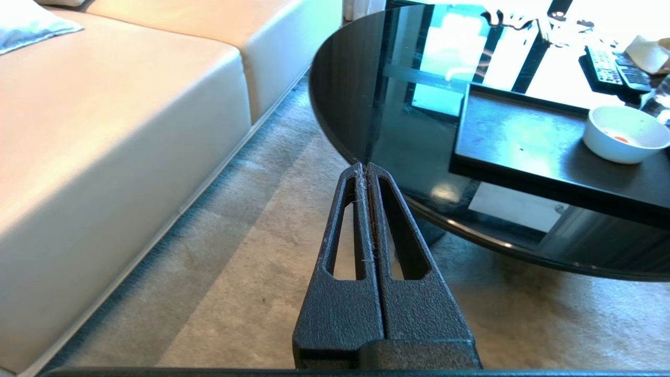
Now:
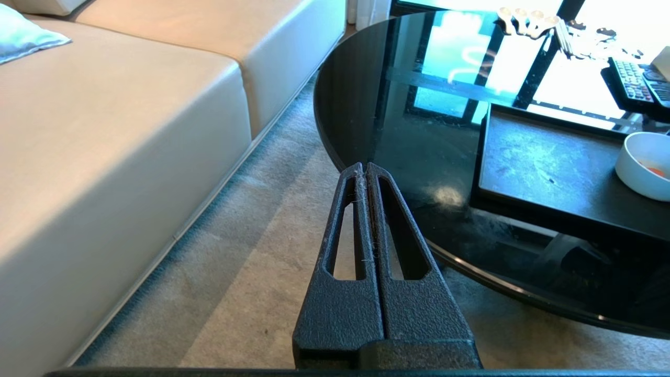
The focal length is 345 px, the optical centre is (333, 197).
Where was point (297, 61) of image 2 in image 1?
[294, 52]
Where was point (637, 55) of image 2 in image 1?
[613, 45]
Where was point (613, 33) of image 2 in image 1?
[591, 24]
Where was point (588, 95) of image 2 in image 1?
[563, 78]
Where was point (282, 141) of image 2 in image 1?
[280, 129]
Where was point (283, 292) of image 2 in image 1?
[280, 265]
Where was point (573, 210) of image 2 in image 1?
[541, 173]
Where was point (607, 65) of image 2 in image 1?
[584, 53]
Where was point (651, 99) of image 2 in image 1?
[620, 82]
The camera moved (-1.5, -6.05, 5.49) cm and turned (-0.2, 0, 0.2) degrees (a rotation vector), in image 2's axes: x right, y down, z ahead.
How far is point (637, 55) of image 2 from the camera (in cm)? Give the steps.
Match in image 1: (613, 45)
Lens distortion: small
With the camera's turn undone = (613, 45) rotated by (0.2, 0, -0.2) degrees = (613, 43)
Shift in x = 613 - 637 = -24 px
Pixels from centre = 613 - 333 = 280 px
Depth = (focal length · move right - pixels from centre · move ahead) / shift = (345 · (-1.5) - 280 · 5.49) / (-24) = (-517.5 - 1537.2) / (-24) = -2054.7 / (-24) = 85.6 cm
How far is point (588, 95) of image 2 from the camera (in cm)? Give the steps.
Match in image 1: (563, 78)
Lens distortion: small
With the camera's turn undone = (563, 78) rotated by (0.2, 0, -0.2) degrees = (563, 76)
Shift in x = 563 - 588 = -25 px
Pixels from centre = 563 - 333 = 230 px
Depth = (focal length · move right - pixels from centre · move ahead) / shift = (345 · (-1.5) - 230 · 5.49) / (-25) = (-517.5 - 1262.7) / (-25) = -1780.2 / (-25) = 71.2 cm
